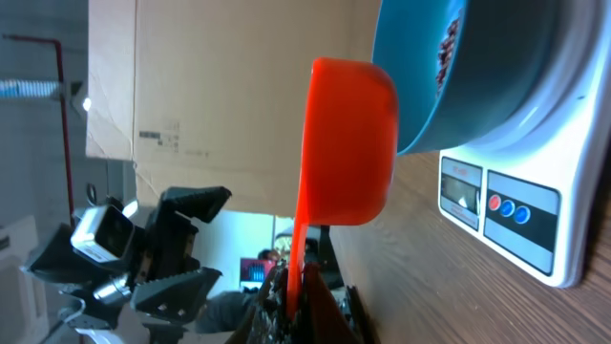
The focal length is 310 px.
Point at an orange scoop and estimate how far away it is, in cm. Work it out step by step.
Pixel: (348, 146)
Edges: (300, 187), (386, 196)
Span in the image = √((386 - 300)² + (196 - 187)²) = 86 px
Real span ≈ 2.8 cm
Depth = focal length · real span / span in the image = 310 · 2.8 / 86 = 10.1 cm
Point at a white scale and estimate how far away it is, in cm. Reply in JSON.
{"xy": [518, 177], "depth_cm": 21.0}
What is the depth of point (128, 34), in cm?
89.2
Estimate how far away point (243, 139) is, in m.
1.025
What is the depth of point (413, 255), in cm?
41.1
